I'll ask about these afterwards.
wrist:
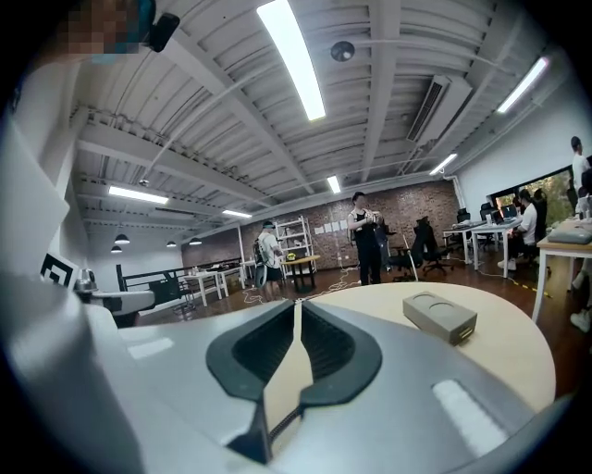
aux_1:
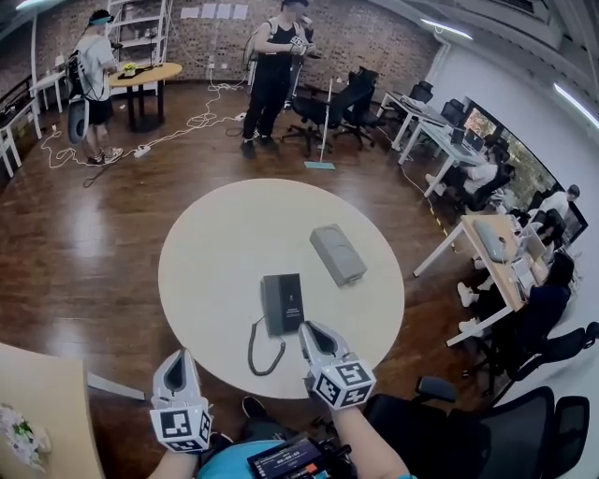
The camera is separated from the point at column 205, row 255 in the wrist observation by four hundred seventy centimetres.
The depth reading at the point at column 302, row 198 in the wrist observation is four hundred forty-nine centimetres.
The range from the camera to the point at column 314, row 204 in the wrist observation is four hundred sixty-eight centimetres.
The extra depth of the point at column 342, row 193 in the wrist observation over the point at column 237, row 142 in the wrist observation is two hundred forty-five centimetres.
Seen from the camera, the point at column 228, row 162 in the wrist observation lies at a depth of two hundred forty-four centimetres.
